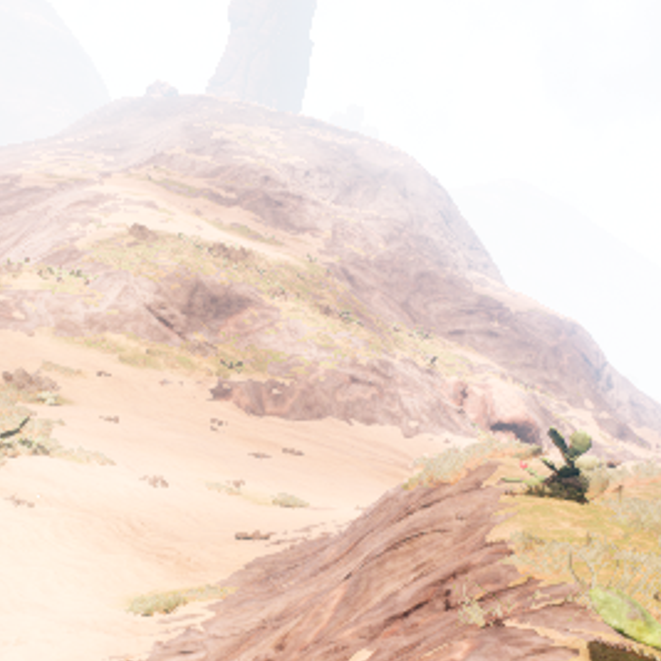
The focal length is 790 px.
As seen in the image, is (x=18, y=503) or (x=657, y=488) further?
(x=18, y=503)

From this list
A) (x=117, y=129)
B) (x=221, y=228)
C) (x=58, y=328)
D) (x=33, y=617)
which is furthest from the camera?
(x=117, y=129)

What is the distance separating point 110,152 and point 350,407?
159 ft

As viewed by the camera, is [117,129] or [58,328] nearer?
[58,328]

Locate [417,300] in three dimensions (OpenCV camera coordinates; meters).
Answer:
(5.93, -1.82, 57.50)

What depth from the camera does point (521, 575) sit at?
361cm

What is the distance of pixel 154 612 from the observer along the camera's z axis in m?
7.00

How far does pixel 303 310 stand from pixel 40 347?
47.7ft

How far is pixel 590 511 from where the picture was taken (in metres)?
5.03

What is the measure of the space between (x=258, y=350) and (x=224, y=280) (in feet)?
16.1

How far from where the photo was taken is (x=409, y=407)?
33.6 m

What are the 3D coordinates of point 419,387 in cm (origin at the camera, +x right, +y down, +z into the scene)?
(389, 271, 3599)

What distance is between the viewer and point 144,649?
5.71 metres

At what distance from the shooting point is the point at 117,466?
46.7ft

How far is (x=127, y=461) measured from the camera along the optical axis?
49.0 ft

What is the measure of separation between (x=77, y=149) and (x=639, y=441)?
170 feet

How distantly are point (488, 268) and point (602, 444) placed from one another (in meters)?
27.6

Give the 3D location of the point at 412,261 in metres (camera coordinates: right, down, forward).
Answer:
(5.96, -4.94, 61.86)

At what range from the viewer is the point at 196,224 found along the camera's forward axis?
152 feet

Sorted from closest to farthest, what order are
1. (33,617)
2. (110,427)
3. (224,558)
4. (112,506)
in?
(33,617) < (224,558) < (112,506) < (110,427)

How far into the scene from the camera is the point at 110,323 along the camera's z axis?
28.7 meters

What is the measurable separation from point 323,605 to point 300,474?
46.5 ft

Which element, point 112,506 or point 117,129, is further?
point 117,129
